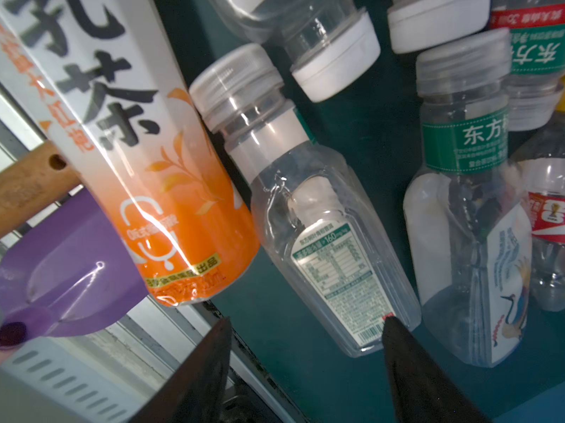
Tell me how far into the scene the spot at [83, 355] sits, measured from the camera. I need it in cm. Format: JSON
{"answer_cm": 19.5}
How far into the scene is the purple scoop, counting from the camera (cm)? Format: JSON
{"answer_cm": 14.3}
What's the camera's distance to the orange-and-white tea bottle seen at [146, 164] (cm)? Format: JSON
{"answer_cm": 9.2}
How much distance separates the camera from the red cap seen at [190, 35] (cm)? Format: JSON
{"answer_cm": null}
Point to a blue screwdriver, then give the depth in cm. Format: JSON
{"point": null, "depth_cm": null}
